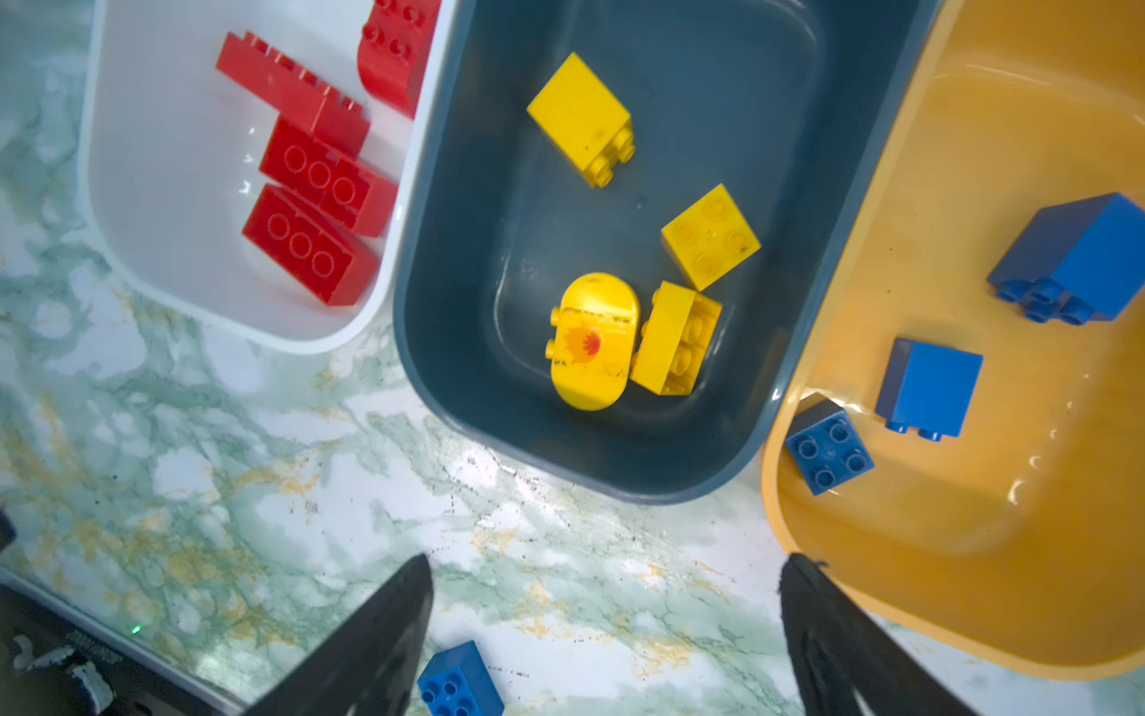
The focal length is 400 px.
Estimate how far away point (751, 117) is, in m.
0.204
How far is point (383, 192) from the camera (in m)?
0.218
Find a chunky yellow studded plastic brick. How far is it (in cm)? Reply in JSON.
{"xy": [709, 240], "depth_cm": 17.5}
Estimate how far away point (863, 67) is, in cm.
16.5
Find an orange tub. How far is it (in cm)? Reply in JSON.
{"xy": [984, 540], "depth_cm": 20.7}
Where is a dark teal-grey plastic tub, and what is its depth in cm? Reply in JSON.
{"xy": [761, 90], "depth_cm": 20.2}
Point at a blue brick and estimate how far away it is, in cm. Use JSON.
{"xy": [932, 374], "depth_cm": 19.0}
